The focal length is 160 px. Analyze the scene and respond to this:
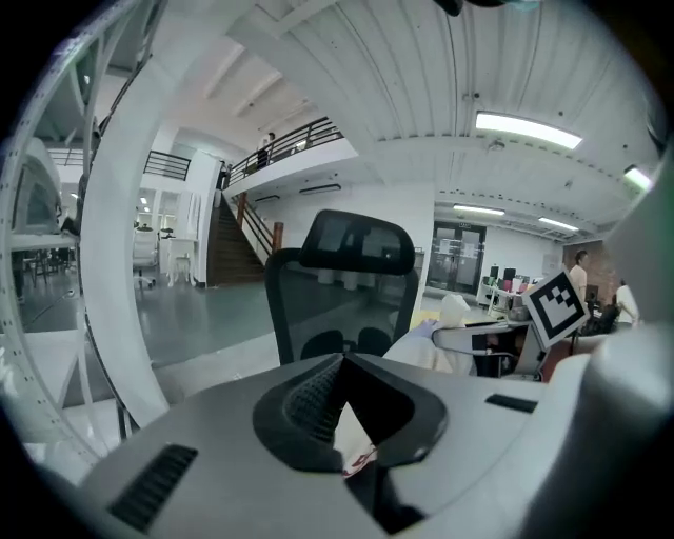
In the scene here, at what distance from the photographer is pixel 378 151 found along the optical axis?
81.22 inches

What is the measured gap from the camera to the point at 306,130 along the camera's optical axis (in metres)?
2.963

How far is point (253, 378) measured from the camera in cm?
6.5

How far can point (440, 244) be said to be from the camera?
4683 mm

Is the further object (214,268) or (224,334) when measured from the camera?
(214,268)

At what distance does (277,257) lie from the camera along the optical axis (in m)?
0.424

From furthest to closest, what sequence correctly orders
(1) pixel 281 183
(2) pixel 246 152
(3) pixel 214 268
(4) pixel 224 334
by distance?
(2) pixel 246 152 → (1) pixel 281 183 → (3) pixel 214 268 → (4) pixel 224 334

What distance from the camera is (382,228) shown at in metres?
0.483

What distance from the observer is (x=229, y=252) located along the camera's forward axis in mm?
2975

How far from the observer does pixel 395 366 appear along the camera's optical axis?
7.9cm

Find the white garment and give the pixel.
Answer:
(354, 434)

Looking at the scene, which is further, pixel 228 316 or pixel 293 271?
pixel 228 316

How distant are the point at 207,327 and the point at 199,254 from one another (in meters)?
1.501

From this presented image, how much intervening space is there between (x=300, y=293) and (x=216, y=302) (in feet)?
6.067

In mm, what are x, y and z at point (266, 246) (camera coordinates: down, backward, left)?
(-648, -3663, 1739)

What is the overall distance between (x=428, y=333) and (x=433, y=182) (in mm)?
3676

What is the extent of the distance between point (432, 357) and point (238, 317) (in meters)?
1.720

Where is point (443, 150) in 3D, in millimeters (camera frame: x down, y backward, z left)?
(-1676, -1609, -1423)
